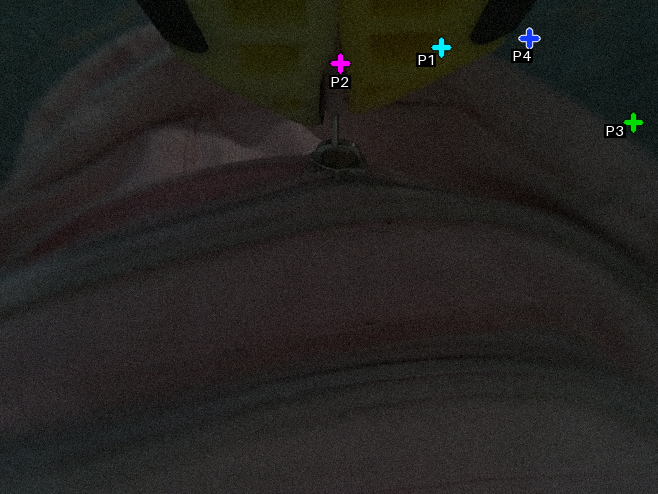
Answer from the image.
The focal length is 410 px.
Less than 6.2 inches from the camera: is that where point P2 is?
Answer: Yes.
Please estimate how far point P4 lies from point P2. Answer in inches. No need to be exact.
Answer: 5 inches.
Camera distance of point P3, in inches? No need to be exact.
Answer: 6 inches.
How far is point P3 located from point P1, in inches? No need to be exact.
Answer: 5 inches.
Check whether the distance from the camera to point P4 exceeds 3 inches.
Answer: Yes.
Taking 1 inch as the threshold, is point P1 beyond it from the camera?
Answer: Yes.
